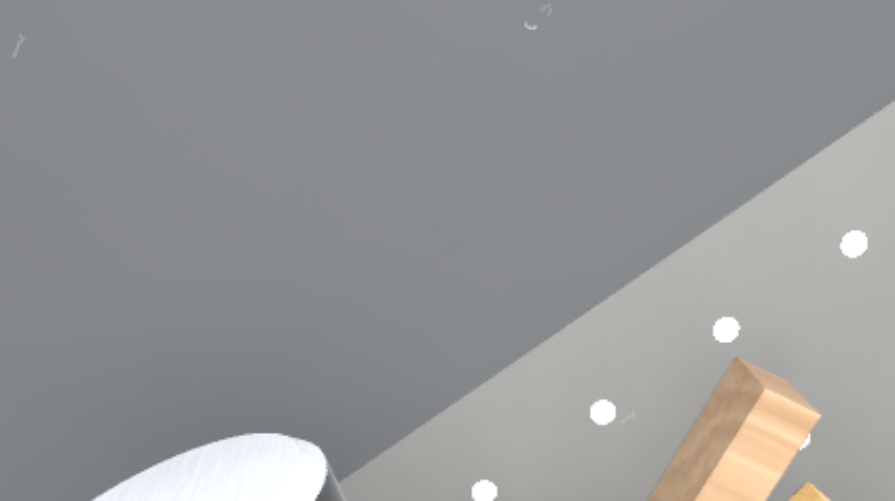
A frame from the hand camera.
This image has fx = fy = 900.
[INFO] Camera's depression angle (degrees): 77
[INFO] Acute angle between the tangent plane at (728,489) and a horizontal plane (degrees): 0
